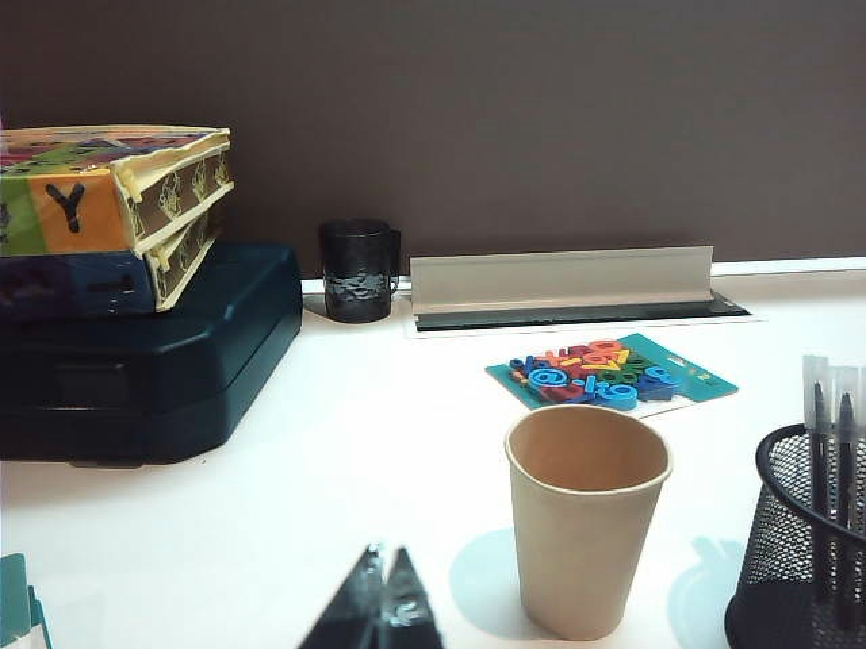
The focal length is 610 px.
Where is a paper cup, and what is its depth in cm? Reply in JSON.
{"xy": [590, 467], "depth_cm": 32.2}
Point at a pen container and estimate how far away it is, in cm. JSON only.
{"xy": [799, 598], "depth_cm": 25.0}
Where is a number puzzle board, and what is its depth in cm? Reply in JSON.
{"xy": [629, 375], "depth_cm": 52.5}
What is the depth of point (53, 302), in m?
0.428
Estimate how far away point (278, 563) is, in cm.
34.3
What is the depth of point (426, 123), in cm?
67.4
